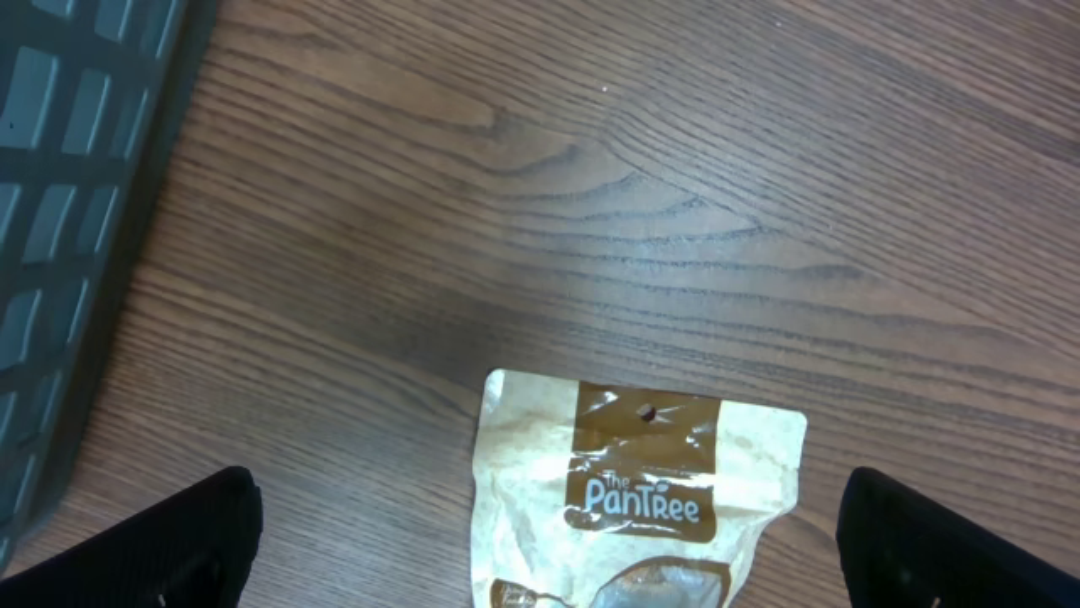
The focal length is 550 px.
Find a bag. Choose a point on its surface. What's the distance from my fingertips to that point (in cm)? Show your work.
Where the fingertips would meet: at (535, 500), depth ≈ 9.5 cm
Bag: at (638, 480), depth ≈ 27.0 cm
Ahead = object depth - fingertip depth = 27.0 - 9.5 = 17.5 cm
Right of the fingertips ≈ 4.9 cm
Down from the fingertips ≈ 5.2 cm
Distance = √(ahead² + right² + down²) = √(17.5² + 4.9² + 5.2²) = 18.9 cm
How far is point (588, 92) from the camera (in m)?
0.24
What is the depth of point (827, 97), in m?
0.25
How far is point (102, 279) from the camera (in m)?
0.21
